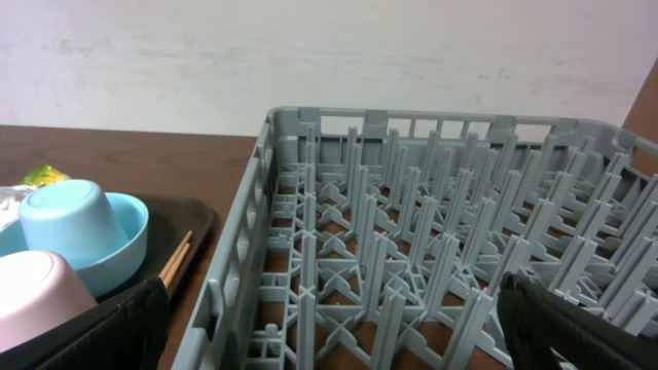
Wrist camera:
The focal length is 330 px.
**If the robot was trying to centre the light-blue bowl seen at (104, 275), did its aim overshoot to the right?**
yes

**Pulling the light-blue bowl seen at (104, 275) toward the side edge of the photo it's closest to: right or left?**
left

